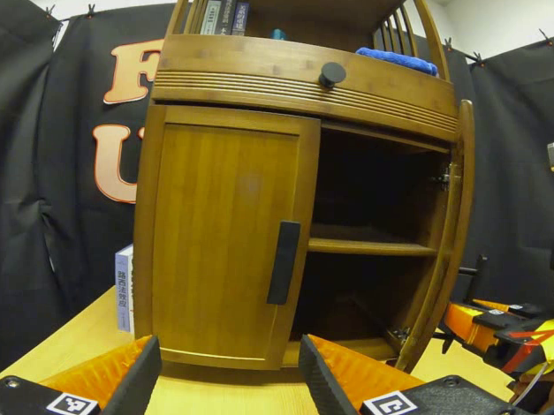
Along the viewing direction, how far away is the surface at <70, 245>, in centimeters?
The surface at <70, 245> sits about 90.7 centimeters away.

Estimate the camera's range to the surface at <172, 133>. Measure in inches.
The surface at <172, 133> sits about 15.7 inches away.

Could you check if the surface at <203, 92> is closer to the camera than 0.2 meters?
nope

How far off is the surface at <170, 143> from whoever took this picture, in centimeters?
That's 40.1 centimeters.

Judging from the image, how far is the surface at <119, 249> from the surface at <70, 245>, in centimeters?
Estimated: 22.6 centimeters.

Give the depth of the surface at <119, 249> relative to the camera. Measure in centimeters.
I'd estimate 96.1 centimeters.

